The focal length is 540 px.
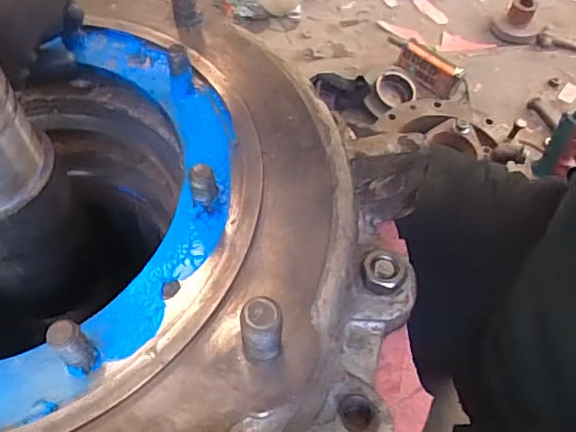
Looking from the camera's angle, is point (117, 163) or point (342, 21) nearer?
point (117, 163)

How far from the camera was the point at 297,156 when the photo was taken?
0.282m

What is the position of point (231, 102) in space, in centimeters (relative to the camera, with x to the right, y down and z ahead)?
(-3.2, -6.4, 30.0)

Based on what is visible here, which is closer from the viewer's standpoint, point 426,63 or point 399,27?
point 426,63

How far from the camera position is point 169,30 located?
33.5 centimetres

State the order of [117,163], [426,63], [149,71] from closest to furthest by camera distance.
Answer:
[149,71] < [117,163] < [426,63]

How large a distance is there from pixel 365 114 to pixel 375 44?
309 millimetres

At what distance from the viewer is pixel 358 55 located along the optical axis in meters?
1.384

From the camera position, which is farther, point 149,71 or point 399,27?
point 399,27

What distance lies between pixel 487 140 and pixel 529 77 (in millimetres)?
597

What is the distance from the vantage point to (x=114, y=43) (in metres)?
0.330

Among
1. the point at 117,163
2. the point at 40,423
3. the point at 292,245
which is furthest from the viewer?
the point at 117,163

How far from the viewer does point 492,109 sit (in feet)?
4.189

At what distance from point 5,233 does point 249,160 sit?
0.405 ft

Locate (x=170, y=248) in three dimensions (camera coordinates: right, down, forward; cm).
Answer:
(-5.5, 1.5, 24.6)

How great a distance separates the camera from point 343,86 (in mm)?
1216

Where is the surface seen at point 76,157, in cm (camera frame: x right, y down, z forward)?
(-15.6, -4.3, 38.7)

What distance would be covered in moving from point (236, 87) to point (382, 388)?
7.51 inches

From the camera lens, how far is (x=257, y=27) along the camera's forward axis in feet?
4.548

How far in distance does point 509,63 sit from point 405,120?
66.0 cm

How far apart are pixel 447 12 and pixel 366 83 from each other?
1.608ft

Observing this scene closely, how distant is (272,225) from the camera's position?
10.06 inches

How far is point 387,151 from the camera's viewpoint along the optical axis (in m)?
0.313
